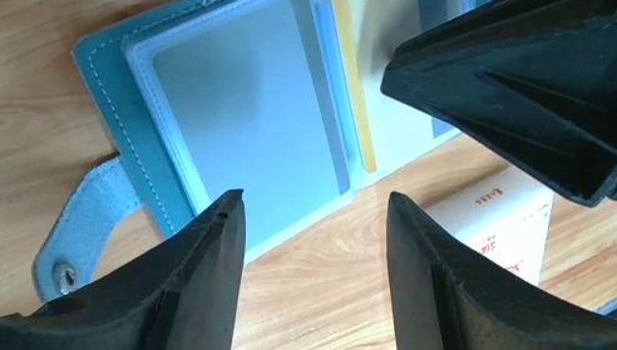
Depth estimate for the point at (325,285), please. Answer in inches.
10.2 in.
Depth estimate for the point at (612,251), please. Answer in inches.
16.1 in.
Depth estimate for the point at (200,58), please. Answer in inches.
6.4 in.
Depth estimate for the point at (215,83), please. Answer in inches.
6.7 in.
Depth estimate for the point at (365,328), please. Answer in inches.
11.5 in.
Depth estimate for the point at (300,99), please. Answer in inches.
7.4 in.
